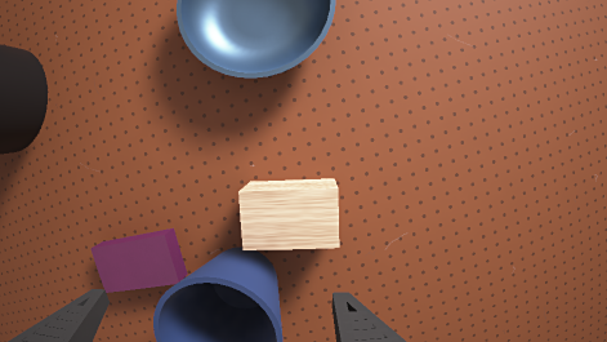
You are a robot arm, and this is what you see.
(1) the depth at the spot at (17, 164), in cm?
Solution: 24.6
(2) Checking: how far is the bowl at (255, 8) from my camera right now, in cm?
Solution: 22.4
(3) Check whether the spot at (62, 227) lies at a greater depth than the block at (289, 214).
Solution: Yes.
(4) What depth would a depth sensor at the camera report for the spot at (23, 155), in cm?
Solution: 24.5
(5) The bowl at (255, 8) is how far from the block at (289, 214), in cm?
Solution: 13.2
